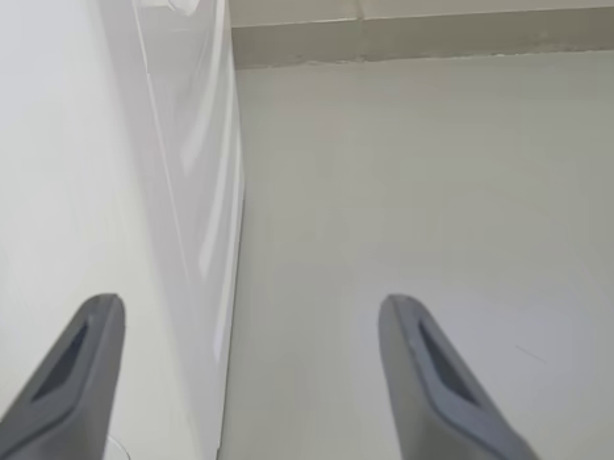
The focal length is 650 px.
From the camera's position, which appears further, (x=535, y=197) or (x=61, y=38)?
(x=535, y=197)

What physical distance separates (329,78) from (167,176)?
0.67m

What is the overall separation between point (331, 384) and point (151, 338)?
252 mm

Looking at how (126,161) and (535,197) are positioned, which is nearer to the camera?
(126,161)

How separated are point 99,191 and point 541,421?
0.41m

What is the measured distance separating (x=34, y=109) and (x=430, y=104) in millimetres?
711

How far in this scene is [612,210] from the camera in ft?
2.37

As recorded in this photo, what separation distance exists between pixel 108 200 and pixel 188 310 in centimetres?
12.1

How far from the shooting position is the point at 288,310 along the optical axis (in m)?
0.62

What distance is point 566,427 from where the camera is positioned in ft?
1.74

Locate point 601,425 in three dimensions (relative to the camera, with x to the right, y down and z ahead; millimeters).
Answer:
(225, 150, 532)

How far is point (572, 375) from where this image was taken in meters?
0.57

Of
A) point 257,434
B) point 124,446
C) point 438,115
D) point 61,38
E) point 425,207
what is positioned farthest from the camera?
point 438,115

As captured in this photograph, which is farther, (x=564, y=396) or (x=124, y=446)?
(x=564, y=396)

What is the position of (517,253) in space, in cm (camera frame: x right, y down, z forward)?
(20.7, 2.3, 67.8)

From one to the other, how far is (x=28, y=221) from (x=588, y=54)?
36.08 inches

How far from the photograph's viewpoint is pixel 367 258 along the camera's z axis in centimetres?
67.6

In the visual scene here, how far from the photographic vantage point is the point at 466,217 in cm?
72.1

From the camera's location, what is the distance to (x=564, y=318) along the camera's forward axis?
2.011 ft

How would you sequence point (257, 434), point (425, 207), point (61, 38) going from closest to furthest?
point (61, 38)
point (257, 434)
point (425, 207)

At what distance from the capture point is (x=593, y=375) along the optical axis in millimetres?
566

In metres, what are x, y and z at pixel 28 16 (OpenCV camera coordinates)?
(-0.101, -0.078, 0.223)

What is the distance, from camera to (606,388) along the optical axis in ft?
1.83
